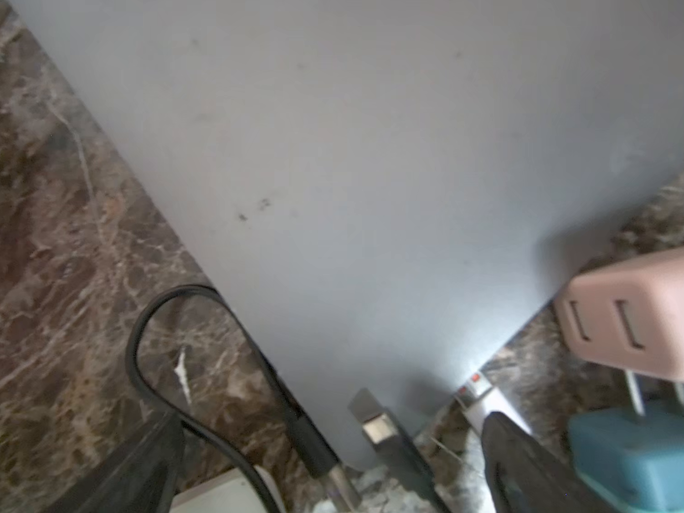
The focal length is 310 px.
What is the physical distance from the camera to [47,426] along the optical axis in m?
0.108

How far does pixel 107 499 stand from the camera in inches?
2.49

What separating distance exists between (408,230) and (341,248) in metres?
0.023

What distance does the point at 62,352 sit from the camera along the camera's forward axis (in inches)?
4.40

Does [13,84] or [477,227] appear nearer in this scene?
[477,227]

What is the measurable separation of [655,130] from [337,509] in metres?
0.161

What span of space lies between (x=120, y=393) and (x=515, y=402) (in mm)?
142

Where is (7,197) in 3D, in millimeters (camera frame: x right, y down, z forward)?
(-138, -23, 120)

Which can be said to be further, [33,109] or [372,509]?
[33,109]

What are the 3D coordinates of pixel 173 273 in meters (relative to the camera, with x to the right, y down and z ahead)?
(-0.065, 0.006, 0.116)

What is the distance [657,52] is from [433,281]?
0.363ft

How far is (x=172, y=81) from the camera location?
111 mm

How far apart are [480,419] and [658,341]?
0.168ft

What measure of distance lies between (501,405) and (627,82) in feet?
0.369

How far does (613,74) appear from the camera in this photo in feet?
0.364

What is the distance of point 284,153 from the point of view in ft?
0.351

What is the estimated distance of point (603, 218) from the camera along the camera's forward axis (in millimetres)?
105

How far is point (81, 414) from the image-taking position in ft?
0.357

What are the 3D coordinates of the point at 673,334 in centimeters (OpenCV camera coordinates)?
(7.7, 1.7, 7.5)

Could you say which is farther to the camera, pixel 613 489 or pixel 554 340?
pixel 554 340

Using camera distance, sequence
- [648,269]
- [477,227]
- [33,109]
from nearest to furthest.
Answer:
[648,269], [477,227], [33,109]

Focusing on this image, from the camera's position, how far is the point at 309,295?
0.330 feet

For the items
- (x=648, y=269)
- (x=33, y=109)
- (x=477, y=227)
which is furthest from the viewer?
(x=33, y=109)
